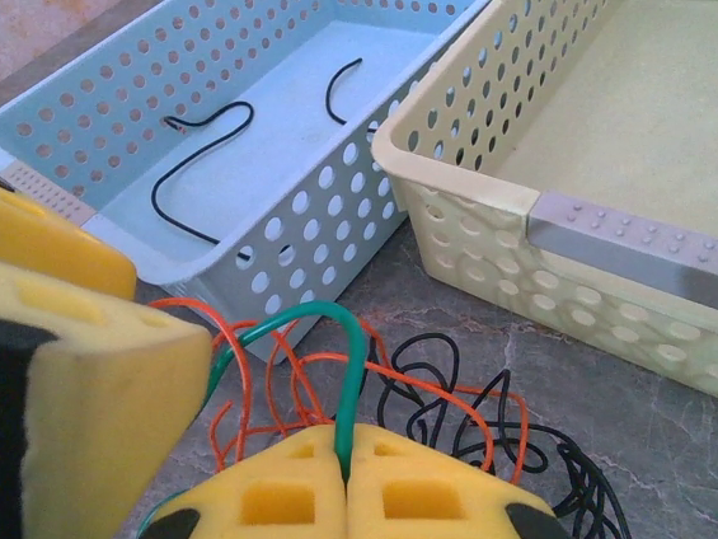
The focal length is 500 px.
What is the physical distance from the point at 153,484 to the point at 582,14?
33.3cm

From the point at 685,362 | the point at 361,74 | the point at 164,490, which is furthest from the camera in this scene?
the point at 361,74

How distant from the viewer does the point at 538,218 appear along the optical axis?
13.9cm

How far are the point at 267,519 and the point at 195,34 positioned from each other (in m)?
0.34

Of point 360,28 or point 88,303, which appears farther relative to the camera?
point 360,28

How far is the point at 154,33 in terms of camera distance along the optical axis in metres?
0.31

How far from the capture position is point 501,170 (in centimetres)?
26.4

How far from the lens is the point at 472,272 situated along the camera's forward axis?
0.21 meters

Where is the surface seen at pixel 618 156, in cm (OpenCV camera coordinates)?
(13.1, -5.7, 25.1)

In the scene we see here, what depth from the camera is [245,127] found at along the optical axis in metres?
0.35

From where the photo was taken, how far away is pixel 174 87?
334 mm

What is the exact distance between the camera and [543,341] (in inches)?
8.05

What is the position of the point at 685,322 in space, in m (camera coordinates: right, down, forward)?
(0.097, 0.016, 0.149)

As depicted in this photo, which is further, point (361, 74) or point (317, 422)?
point (361, 74)

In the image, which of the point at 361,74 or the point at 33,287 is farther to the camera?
the point at 361,74

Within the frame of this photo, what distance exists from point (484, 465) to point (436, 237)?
86 millimetres

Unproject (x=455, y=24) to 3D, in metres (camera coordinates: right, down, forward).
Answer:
(0.041, -0.105, 0.211)

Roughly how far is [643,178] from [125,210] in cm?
30.0

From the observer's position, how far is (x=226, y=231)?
0.28 m

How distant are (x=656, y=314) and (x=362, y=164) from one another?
11.6cm

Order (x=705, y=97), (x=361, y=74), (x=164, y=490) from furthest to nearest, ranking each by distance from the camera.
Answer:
(x=361, y=74) > (x=705, y=97) > (x=164, y=490)

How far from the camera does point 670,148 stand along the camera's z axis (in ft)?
0.81

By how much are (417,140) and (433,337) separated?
3.28 inches
